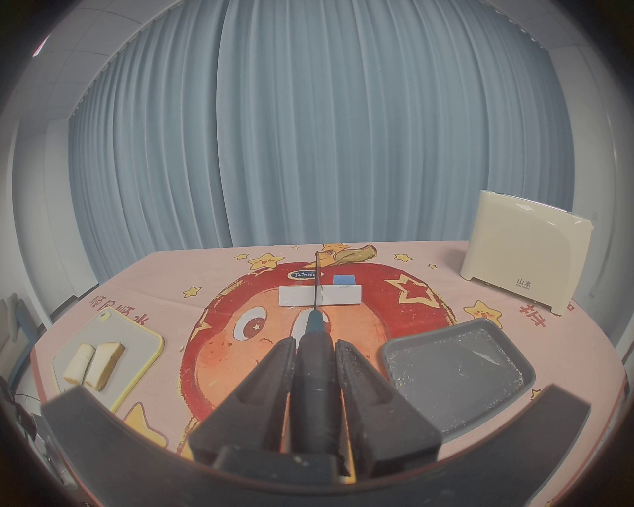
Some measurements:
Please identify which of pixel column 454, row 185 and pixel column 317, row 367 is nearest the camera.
pixel column 317, row 367
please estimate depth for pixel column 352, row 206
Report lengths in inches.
35.4
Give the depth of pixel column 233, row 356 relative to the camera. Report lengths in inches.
6.3
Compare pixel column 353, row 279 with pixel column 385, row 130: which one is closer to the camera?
pixel column 353, row 279
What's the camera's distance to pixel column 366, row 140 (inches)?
29.5
